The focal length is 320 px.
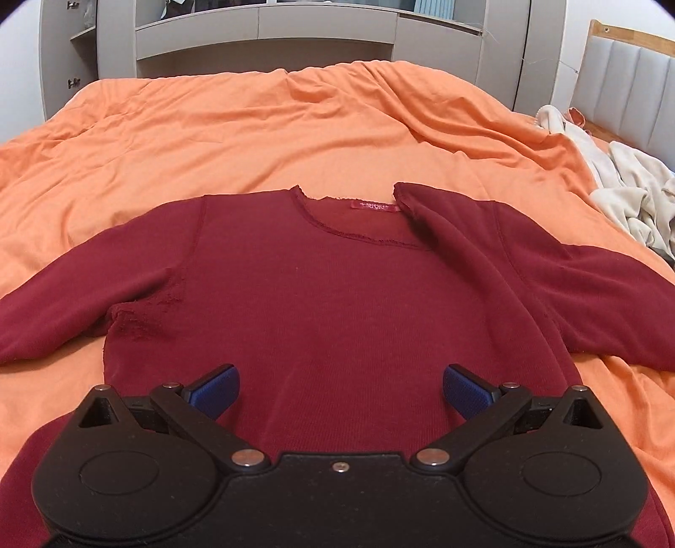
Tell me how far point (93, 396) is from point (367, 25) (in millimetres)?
1664

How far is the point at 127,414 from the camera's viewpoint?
6.8cm

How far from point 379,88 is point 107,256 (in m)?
0.629

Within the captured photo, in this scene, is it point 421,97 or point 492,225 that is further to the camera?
point 421,97

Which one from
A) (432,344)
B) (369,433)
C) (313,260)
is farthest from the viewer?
(313,260)

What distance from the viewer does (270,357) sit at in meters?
0.178

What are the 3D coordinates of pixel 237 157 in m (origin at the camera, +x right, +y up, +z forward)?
(-0.157, 0.200, 0.419)

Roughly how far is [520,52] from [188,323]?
6.332 ft

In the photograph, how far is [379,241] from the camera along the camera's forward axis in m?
0.271

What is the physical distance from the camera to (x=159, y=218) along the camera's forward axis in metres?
0.264

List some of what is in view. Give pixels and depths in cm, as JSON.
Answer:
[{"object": "orange duvet", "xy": [295, 127], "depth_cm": 54.2}]

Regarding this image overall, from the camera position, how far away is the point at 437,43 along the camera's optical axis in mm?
1152

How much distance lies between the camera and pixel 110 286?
0.199 meters

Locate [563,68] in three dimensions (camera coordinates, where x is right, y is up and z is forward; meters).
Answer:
(1.258, 1.277, 1.108)

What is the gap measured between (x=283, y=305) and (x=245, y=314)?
0.086 ft

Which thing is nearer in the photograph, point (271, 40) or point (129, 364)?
point (129, 364)

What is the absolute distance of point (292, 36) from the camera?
1114mm

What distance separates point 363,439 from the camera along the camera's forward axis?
0.144 metres
